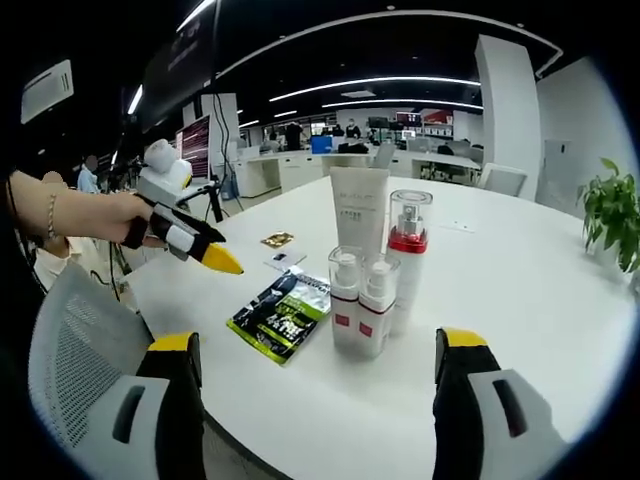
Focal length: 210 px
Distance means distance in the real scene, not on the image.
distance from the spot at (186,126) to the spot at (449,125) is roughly 6.31 m
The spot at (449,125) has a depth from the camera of 4.41 m.
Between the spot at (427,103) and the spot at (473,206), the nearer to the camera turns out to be the spot at (473,206).
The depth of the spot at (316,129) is 5.49 m.
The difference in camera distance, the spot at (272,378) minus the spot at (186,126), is -0.46 m.
